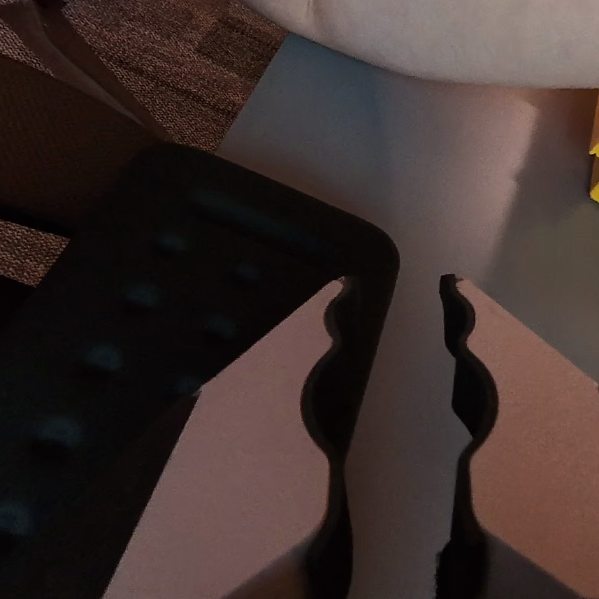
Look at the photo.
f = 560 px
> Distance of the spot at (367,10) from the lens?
The spot at (367,10) is at a depth of 8.8 inches.
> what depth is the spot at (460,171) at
The camera sees the spot at (460,171) at a depth of 10.5 inches.
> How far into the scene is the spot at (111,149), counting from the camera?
Measured from the camera, the spot at (111,149) is 13.3 inches away.
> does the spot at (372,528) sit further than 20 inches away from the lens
nope
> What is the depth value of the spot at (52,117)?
Looking through the camera, the spot at (52,117) is about 13.4 inches away.
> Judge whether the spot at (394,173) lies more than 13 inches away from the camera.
nope
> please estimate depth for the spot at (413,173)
In this image, the depth of the spot at (413,173) is roughly 10.1 inches.
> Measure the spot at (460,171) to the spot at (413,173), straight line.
As the crow flies, the spot at (460,171) to the spot at (413,173) is 1.1 inches.
